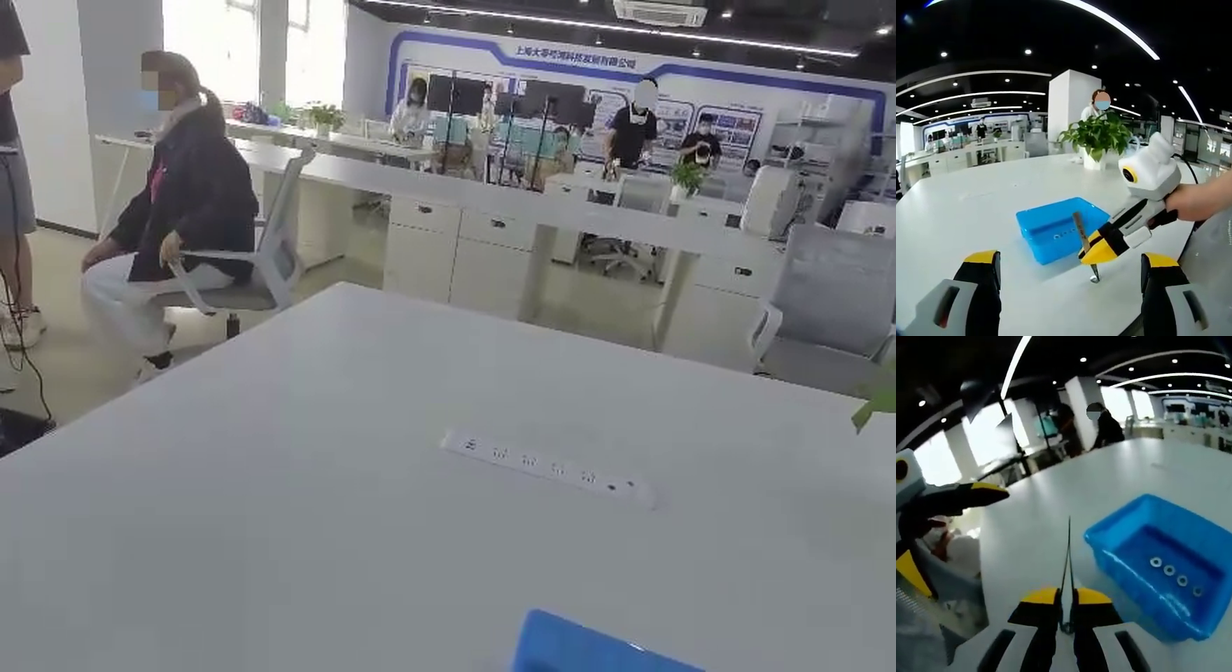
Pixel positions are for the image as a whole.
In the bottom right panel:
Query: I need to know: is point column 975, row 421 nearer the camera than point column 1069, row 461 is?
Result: no
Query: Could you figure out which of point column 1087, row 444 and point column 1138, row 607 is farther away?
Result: point column 1087, row 444
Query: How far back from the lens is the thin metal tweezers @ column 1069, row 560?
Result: approx. 0.21 meters
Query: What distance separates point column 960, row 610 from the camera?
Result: approx. 0.13 meters
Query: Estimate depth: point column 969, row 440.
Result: approx. 3.01 meters
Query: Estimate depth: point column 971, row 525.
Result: approx. 2.29 meters
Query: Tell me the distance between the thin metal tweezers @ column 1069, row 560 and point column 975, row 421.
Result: approx. 4.18 meters
